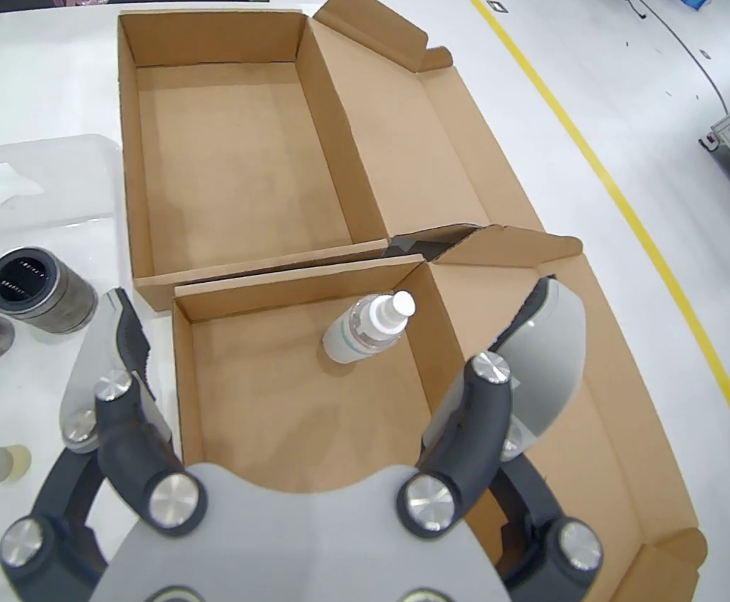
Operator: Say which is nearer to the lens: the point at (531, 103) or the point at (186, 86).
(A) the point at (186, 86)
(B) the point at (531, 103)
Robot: (A) the point at (186, 86)
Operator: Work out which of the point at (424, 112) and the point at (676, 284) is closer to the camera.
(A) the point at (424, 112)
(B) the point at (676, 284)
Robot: (A) the point at (424, 112)
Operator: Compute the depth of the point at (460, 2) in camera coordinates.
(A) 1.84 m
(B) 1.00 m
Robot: (A) 1.84 m
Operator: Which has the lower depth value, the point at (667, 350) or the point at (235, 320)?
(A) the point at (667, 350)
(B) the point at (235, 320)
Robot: (B) the point at (235, 320)
